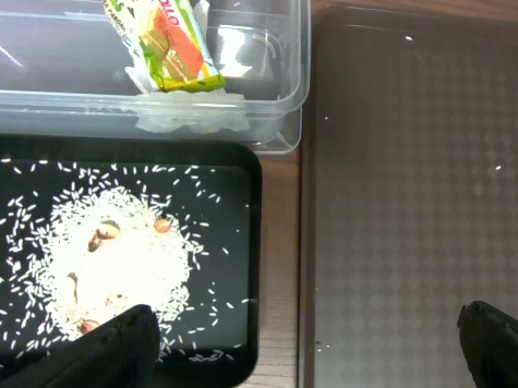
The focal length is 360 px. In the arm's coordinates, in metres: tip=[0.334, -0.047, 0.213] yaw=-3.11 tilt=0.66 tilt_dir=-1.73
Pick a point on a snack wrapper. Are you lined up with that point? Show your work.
Snack wrapper: at (155, 23)
Spot straight below the gripper: (268, 282)
Offset right in the image ≈ -0.090 m
Offset up in the image ≈ 0.183 m
Image right, in the arm's axes = (cos(yaw), sin(yaw)) = (cos(-3.11), sin(-3.11)) = (-1.000, -0.032)
Image up, in the arm's axes = (-sin(yaw), cos(yaw)) = (0.032, -1.000)
Move = offset right × image right + offset up × image up = -0.090 × (-1.000, -0.032) + 0.183 × (0.032, -1.000) = (0.096, -0.180) m
Goal = tip + move = (0.334, -0.047) + (0.096, -0.180) = (0.430, -0.227) m
Length of the move = √(0.096² + (-0.180)²) = 0.204 m
Lined up (within 0.02 m)? 0.204 ≥ 0.02, so no
